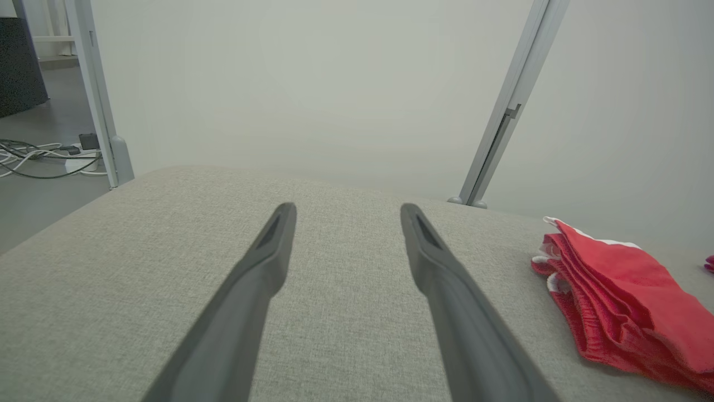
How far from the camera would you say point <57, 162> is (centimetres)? 101.6 centimetres
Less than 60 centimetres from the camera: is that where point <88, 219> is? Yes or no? Yes
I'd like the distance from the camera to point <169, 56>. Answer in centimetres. 64.9 centimetres
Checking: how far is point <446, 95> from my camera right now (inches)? 25.1 inches
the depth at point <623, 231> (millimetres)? 755 millimetres
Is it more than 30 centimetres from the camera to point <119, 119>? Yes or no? Yes
